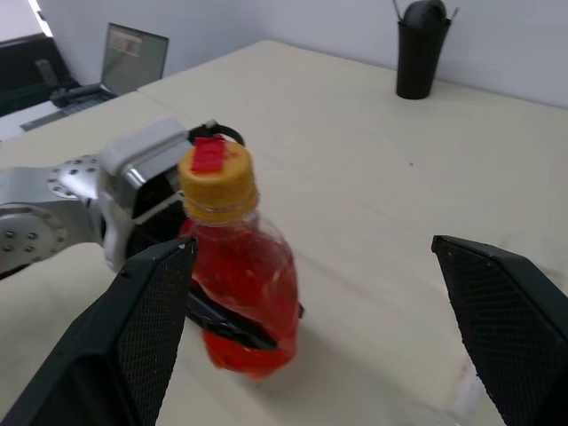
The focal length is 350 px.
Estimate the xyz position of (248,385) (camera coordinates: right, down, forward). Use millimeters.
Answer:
(-25, 132, 270)

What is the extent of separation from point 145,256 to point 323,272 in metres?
0.28

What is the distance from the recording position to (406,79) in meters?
0.60

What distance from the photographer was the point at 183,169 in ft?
0.44

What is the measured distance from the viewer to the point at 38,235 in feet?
0.78

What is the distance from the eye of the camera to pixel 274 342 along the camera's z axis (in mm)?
196

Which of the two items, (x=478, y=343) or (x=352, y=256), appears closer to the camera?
(x=478, y=343)

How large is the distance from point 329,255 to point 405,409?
156mm

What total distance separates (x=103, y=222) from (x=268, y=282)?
138 mm

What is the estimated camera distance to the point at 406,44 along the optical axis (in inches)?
22.13

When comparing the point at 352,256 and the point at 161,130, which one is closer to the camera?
the point at 161,130

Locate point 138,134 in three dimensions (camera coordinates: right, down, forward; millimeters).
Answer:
(-71, -41, 175)

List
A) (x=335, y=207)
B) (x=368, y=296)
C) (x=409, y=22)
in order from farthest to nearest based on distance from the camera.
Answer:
(x=409, y=22) > (x=335, y=207) > (x=368, y=296)

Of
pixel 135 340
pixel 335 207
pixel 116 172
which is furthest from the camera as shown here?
pixel 335 207

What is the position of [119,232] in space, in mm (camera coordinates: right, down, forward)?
(-95, 11, 206)

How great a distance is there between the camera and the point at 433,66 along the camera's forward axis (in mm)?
580

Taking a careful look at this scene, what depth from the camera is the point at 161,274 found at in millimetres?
79

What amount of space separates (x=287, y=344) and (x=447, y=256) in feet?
0.45

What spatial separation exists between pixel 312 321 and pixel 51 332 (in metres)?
0.24

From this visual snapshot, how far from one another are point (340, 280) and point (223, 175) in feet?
0.78

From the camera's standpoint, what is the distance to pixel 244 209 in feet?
0.47

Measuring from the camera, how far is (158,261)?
0.08 meters
